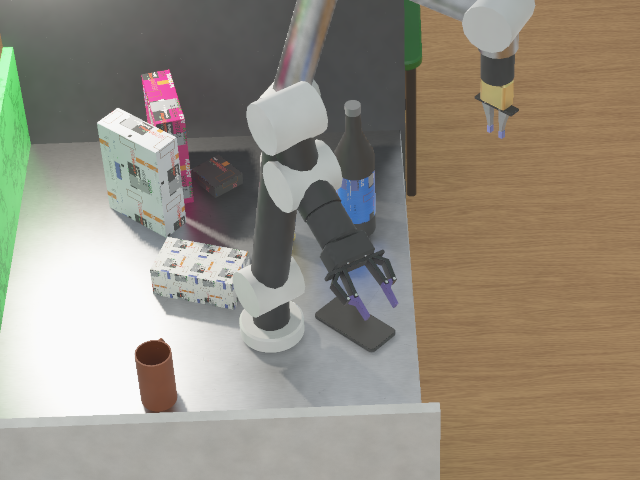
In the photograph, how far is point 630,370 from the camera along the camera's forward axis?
4.519 metres

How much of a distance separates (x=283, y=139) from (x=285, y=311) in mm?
511

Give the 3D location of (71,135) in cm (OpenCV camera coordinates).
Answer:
(-51.7, -21.7, 381.8)

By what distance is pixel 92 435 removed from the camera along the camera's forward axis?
2.794 m

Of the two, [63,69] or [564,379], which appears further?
[564,379]

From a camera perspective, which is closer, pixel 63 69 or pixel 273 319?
pixel 273 319

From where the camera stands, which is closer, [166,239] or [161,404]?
[161,404]

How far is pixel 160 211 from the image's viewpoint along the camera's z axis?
11.669ft

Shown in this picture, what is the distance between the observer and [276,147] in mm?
2915

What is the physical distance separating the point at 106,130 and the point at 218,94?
12.57 inches

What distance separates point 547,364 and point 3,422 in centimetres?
204.3

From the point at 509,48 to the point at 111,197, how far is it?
0.888m

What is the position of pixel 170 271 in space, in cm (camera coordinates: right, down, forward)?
(-27.9, 5.9, 342.9)

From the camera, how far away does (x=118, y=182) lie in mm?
3599

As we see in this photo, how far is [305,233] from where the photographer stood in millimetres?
3592

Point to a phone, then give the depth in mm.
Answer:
(355,325), 3385 mm

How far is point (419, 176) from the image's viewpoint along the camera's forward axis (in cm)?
510.0

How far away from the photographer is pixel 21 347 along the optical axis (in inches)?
133.35
